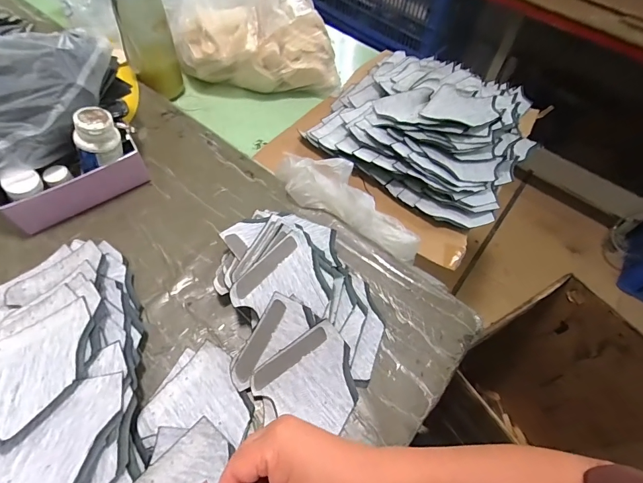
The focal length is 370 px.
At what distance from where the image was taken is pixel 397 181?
59.5 cm

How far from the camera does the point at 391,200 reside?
1.915ft

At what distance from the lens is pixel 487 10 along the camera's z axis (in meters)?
1.347

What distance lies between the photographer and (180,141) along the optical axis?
0.574 meters

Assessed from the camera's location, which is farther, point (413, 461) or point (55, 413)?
point (55, 413)

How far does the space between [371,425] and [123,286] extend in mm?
318

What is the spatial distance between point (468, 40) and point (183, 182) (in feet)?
4.653

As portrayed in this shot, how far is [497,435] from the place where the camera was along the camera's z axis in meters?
0.524

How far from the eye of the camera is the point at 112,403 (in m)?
0.353

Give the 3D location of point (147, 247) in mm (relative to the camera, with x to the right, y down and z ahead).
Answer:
(-221, 8, 479)

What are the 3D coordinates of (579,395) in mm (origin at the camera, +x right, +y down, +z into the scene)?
(535, 318, 771)

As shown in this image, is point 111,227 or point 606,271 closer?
point 111,227

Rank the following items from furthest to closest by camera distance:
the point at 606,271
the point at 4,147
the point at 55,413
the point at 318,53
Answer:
the point at 606,271, the point at 318,53, the point at 4,147, the point at 55,413

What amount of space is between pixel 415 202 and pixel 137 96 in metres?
0.488

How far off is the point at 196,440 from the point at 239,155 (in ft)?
1.254

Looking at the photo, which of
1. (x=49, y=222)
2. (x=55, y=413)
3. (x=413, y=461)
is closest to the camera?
(x=413, y=461)

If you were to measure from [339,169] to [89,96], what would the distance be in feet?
1.050

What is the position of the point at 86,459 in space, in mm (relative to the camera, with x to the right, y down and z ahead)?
(-202, 188, 328)

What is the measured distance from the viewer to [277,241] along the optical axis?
1.427 ft

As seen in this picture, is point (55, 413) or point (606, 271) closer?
point (55, 413)

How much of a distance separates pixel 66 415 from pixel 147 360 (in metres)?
0.082

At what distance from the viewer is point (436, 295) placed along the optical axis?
1.505 feet

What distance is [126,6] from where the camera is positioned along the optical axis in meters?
0.550
